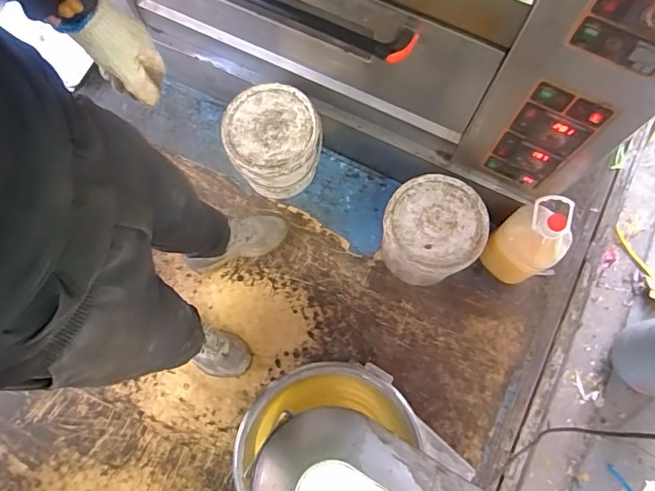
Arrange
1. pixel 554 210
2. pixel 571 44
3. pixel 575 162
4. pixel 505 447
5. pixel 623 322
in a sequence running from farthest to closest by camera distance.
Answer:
pixel 623 322 → pixel 505 447 → pixel 554 210 → pixel 575 162 → pixel 571 44

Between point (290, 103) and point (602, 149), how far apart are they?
691 mm

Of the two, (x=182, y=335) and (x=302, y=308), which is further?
(x=302, y=308)

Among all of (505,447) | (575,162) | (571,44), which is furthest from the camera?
(505,447)

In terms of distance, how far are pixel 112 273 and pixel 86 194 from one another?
0.642 feet

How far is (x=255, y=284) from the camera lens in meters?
1.291

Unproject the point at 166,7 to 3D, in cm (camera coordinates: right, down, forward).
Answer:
(-40.1, -59.3, 118.0)

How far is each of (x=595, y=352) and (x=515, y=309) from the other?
0.934 m

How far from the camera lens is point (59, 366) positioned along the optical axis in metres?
0.511

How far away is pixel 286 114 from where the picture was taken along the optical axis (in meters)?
1.167

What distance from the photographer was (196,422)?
3.900ft

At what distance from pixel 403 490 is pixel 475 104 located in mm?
751

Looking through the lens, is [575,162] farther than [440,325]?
No

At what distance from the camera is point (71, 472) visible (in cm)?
115.9

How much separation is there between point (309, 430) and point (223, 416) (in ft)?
2.216

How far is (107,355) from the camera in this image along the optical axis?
574mm

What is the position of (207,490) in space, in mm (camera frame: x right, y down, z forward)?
(-292, 596, 1151)

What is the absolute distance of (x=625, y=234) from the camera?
2032 mm

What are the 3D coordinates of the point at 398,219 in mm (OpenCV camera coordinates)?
(167, -62, 1117)

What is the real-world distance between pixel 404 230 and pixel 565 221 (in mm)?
346

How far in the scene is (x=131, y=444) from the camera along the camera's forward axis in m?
1.179

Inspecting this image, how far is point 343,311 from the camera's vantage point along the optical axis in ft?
4.176

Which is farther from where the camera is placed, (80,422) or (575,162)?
(80,422)
